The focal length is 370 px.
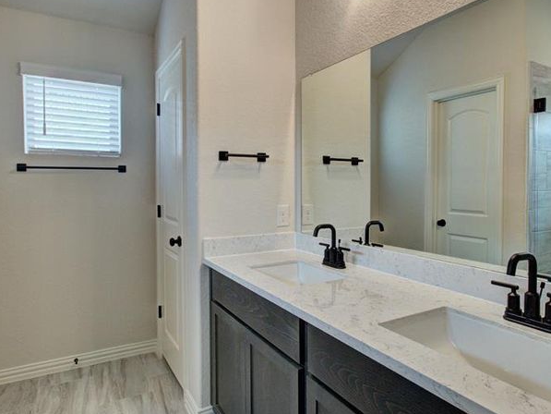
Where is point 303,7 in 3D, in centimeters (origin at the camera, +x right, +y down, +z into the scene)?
(17, -116, 211)

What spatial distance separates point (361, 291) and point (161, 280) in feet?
6.11

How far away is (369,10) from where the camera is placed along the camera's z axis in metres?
1.67

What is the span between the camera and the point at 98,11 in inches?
101

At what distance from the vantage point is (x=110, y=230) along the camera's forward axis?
281 cm

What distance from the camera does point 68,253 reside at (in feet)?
8.90

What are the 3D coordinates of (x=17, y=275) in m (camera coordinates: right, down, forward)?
(-1.69, 0.44, 2.58)

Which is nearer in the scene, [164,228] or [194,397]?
[194,397]

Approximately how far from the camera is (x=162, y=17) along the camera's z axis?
8.40 feet

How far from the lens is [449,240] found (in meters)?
1.37

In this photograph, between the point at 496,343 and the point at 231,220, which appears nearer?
the point at 496,343

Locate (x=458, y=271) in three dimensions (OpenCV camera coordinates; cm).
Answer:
(65, 23, 129)

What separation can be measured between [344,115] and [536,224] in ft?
3.46

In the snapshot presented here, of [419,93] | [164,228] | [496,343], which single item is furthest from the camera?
[164,228]

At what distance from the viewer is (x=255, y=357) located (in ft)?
5.00

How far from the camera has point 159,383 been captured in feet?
8.25

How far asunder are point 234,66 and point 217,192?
696 millimetres

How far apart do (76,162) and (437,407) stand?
2675 millimetres

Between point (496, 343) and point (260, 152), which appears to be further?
point (260, 152)

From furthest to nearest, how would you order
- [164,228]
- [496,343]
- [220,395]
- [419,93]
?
[164,228]
[220,395]
[419,93]
[496,343]

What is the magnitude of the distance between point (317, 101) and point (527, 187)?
1.20 m

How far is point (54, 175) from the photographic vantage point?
2.63m

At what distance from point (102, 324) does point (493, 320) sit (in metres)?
2.64
